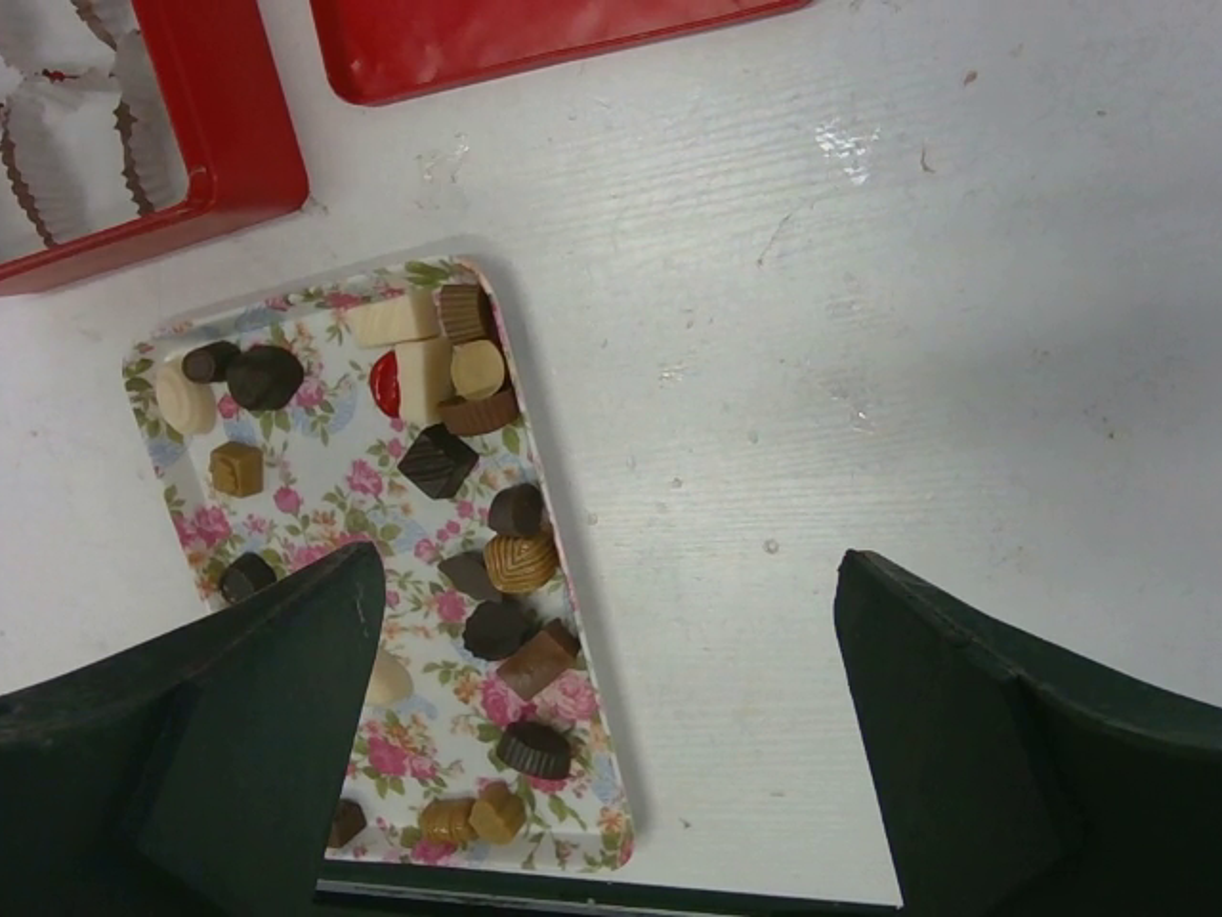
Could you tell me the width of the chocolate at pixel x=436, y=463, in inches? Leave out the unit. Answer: 1.1
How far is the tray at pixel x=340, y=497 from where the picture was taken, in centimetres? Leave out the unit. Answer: 40.0
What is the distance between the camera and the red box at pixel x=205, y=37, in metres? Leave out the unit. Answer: 0.312
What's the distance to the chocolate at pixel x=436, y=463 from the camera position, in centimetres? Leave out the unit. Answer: 36.1
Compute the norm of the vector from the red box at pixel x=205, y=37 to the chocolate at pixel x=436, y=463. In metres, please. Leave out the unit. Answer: 0.187
